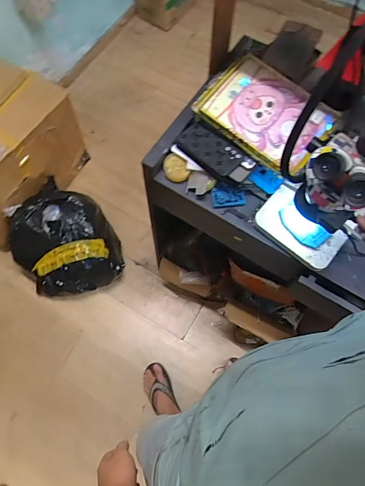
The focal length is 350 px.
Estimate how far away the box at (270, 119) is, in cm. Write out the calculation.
Opposite edges: (209, 81), (309, 156)
Physical size ≈ 29.0 cm
Size in pixels = √((309 - 209)² + (156 - 81)²) = 125 px
Distance = focal length × physical size / size in pixels = 350 × 29.0 / 125 = 81.2 cm
